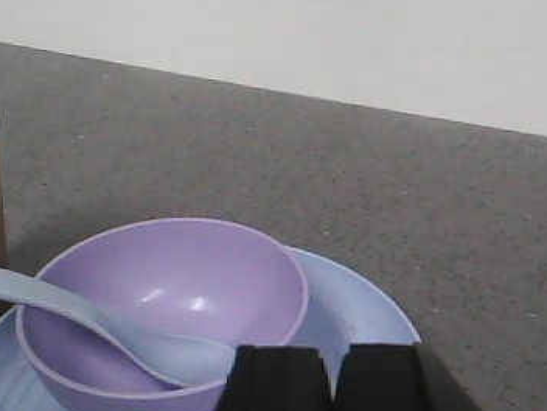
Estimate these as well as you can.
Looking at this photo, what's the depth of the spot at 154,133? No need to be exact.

26 in.

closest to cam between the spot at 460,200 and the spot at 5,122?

The spot at 460,200.

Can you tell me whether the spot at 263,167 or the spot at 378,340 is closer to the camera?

The spot at 378,340.

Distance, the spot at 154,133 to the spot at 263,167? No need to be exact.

4 in.

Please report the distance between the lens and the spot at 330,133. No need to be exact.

26 in.

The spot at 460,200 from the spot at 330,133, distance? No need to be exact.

6 in.

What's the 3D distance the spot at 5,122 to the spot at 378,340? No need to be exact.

16 in.

